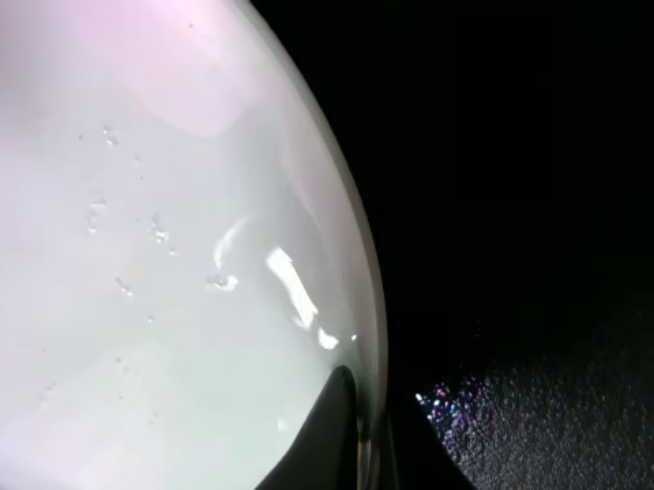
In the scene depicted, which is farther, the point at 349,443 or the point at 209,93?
the point at 209,93

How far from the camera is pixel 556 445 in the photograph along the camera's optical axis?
93 millimetres

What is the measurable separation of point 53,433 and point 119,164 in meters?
0.084

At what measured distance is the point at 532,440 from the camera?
3.73 inches

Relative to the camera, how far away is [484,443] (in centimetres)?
9.9

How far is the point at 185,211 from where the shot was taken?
9.9cm

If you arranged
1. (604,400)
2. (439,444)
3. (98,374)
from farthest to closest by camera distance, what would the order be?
(98,374)
(604,400)
(439,444)

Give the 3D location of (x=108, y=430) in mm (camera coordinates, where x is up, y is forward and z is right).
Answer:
(-51, 125, -59)

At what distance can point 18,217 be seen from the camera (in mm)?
110

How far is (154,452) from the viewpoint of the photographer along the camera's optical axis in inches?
4.79

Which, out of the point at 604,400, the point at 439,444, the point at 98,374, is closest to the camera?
the point at 439,444

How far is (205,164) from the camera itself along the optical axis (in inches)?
3.70

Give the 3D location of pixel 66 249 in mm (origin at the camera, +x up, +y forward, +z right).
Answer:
(-1, 110, -62)

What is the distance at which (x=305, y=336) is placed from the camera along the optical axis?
98 mm

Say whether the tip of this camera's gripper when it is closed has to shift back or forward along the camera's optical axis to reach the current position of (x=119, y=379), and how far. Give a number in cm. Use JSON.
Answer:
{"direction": "forward", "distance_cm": 2.3}

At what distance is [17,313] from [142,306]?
0.038 metres

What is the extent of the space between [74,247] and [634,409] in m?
0.129

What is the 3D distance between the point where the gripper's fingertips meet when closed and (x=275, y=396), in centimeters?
2.2

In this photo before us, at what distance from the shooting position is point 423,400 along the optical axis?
0.328 ft

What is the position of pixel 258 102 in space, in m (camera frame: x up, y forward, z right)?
(0.027, 0.086, -0.013)

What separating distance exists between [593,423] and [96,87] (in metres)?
0.126

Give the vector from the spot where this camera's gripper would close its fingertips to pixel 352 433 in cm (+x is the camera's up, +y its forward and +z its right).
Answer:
(0.4, -2.5, -0.3)

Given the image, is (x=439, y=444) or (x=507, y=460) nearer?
(x=439, y=444)

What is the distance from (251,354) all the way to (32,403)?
0.072 meters

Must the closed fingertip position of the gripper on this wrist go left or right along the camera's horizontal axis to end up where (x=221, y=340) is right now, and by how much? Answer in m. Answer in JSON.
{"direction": "left", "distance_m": 0.032}
